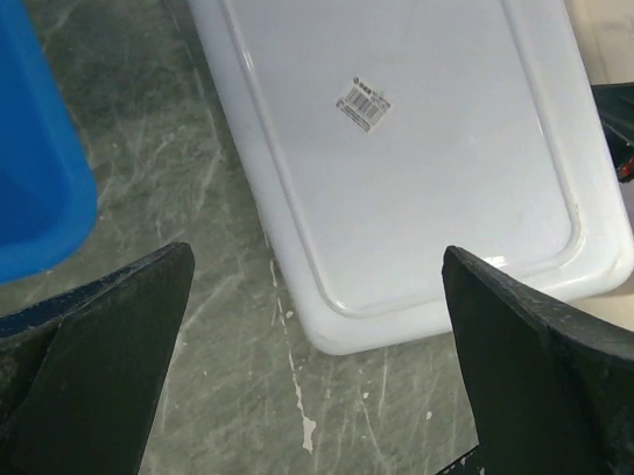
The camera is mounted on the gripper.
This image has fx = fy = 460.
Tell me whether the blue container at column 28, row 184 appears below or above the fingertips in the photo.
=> above
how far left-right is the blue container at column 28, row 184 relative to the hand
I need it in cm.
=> 18.7 centimetres to the left
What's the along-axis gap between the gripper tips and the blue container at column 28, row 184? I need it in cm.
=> about 9.8 centimetres
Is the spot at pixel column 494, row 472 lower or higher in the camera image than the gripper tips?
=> lower
